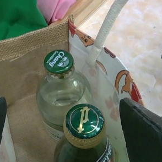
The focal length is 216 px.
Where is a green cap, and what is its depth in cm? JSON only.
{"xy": [59, 61], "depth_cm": 19.0}
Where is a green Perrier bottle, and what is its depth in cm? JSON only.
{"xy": [86, 158], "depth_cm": 16.8}
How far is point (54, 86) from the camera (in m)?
0.210
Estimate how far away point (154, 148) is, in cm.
9.3
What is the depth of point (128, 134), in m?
0.130
